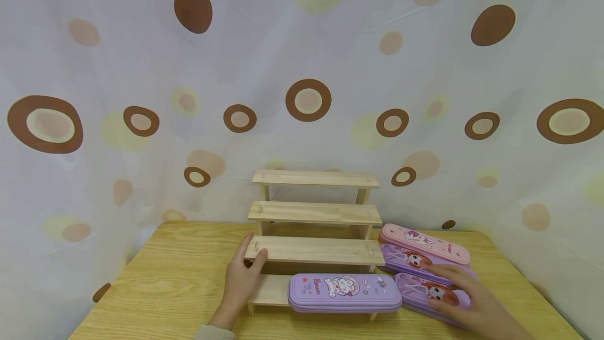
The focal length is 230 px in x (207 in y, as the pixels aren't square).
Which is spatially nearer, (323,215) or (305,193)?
(323,215)

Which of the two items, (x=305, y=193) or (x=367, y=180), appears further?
(x=305, y=193)

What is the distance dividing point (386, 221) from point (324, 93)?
1.656ft

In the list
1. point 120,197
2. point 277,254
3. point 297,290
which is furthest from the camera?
point 120,197

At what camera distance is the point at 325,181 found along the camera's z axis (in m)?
0.558

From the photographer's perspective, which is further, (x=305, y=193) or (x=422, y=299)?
(x=305, y=193)

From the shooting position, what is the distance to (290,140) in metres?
0.576

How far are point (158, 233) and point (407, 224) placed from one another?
2.536ft

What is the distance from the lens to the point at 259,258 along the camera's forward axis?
1.560 ft

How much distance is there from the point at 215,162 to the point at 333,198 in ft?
1.097

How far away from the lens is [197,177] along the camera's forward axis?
0.626 metres

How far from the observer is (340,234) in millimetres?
693

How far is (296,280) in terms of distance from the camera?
0.464 metres

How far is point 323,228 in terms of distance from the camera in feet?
2.388

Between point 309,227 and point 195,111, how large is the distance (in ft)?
1.571

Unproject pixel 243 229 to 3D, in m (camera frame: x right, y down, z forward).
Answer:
(-0.165, 0.201, 0.722)

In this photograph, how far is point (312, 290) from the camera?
1.465ft

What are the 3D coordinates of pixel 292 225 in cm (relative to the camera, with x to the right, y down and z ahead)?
(-1.3, 19.2, 74.7)

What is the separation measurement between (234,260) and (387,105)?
0.500m

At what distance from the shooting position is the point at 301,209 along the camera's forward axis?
543mm

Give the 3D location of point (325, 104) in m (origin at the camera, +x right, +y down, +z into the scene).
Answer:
(0.065, -0.164, 0.521)

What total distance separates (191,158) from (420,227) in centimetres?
72.8

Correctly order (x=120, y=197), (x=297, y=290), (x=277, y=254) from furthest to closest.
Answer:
(x=120, y=197), (x=277, y=254), (x=297, y=290)
